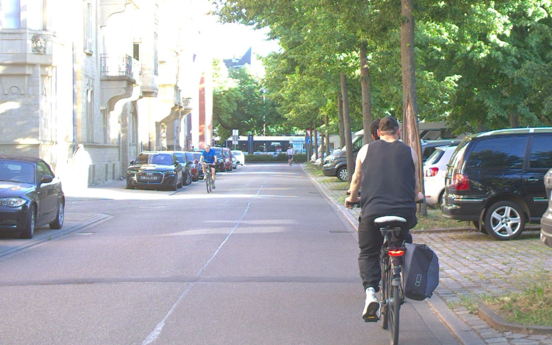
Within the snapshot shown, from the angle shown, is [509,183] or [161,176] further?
[161,176]

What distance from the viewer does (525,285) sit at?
510 inches

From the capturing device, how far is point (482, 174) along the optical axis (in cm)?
1959

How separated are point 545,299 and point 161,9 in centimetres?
5364

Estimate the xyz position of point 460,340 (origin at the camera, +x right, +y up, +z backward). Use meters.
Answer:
(1.44, -1.30, -9.68)

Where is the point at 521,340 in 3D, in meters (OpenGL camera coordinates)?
(1.86, -1.26, -9.40)

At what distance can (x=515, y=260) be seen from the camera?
15851 millimetres

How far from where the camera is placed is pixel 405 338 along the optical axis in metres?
9.16

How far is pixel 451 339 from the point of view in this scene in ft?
31.6

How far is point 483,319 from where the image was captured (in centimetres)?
1063

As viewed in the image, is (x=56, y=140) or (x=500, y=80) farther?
(x=500, y=80)

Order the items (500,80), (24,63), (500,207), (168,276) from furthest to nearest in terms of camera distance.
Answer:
1. (500,80)
2. (24,63)
3. (500,207)
4. (168,276)

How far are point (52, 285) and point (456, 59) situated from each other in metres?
30.4

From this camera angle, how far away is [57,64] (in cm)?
4168

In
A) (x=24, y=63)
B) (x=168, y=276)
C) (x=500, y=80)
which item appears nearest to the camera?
(x=168, y=276)

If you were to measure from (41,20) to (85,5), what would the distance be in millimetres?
6720

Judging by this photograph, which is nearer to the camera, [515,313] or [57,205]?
[515,313]

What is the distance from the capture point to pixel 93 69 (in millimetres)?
48174

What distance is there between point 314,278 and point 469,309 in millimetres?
3147

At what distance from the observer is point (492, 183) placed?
1946 centimetres

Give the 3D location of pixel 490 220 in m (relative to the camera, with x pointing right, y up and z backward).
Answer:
(3.61, -0.81, -20.93)

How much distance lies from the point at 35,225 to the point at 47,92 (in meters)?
20.5

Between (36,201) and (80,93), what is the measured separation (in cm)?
2595
